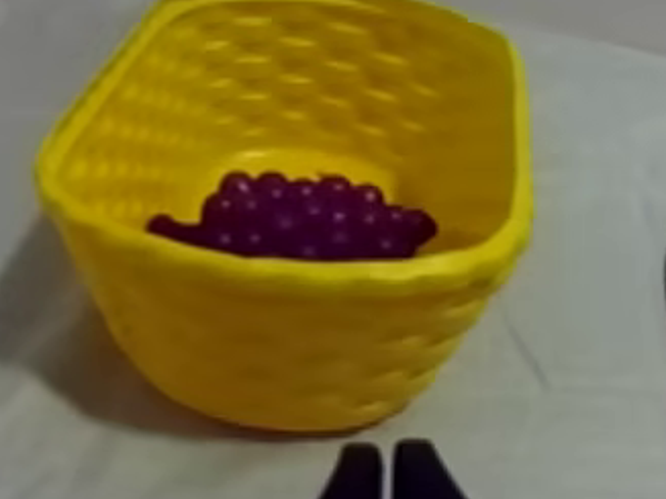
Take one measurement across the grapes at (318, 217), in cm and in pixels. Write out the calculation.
True size ≈ 11.9 cm
Edges: (201, 213), (434, 221)
Apparent size = sqrt((434 - 201)^2 + (221 - 213)^2) = 233 px
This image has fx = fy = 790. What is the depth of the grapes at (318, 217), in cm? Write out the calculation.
Distance from the camera = focal length * true size / apparent size = 790 * 11.9 / 233 = 40.3 cm
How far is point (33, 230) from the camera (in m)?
0.42
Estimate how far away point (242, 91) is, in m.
0.45
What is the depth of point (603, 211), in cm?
47.5
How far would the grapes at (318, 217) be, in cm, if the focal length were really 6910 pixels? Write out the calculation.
Distance from the camera = focal length * true size / apparent size = 6910 * 11.9 / 233 = 352.9 cm
